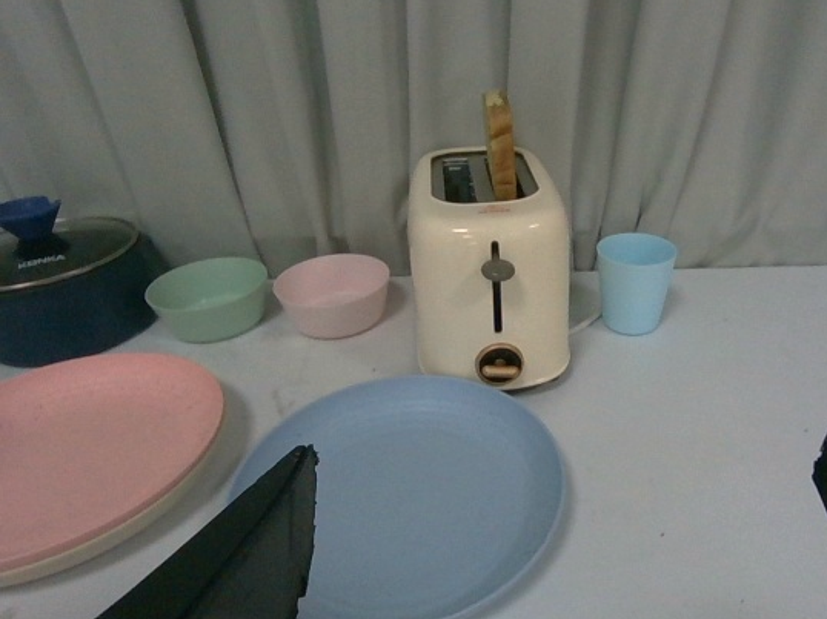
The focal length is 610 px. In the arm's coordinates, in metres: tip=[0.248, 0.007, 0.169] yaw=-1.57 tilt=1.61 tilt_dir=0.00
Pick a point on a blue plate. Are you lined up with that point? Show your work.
Blue plate: pixel (408, 496)
Spot straight below the gripper: below the picture
Offset right in the picture ≈ -0.076 m
Offset up in the picture ≈ 0.242 m
Picture right, in the arm's axes = (cos(yaw), sin(yaw)) = (cos(-1.57), sin(-1.57)) = (0.001, -1.000)
Picture up, in the arm's axes = (-sin(yaw), cos(yaw)) = (1.000, 0.001)
Move = offset right * picture right + offset up * picture up = -0.076 * (0.001, -1.000) + 0.242 * (1.000, 0.001) = (0.242, 0.076) m
New position = tip + move = (0.248, 0.007) + (0.242, 0.076) = (0.490, 0.083) m
Distance to move = sqrt(0.242^2 + 0.076^2) = 0.254 m
Lined up (within 0.02 m)? 0.254 >= 0.02, so no
